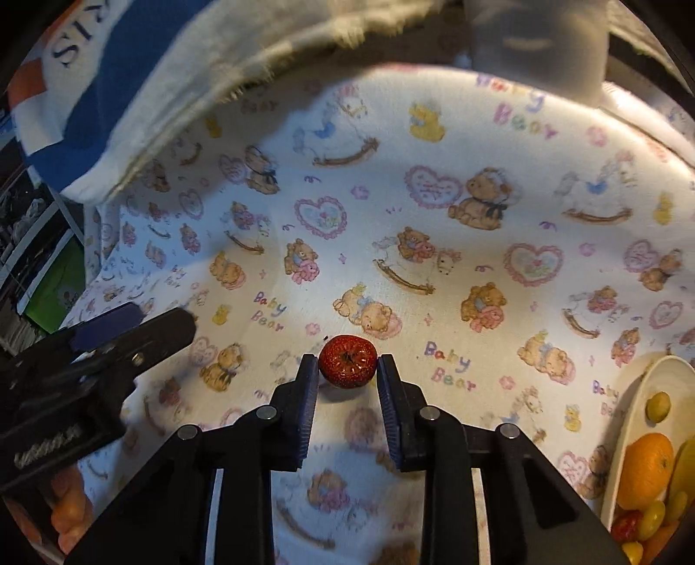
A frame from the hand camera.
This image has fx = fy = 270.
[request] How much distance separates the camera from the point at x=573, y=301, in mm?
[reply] Estimated at 123 mm.
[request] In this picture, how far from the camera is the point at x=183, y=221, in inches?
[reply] It's roughly 8.5 in from the lens.
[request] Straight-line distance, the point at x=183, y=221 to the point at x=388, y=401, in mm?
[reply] 241 mm
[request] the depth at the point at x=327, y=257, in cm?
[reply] I'd say 18.5 cm.
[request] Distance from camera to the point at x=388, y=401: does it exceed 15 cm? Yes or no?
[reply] no
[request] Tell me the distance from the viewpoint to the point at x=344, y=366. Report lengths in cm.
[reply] Around 12.1 cm.
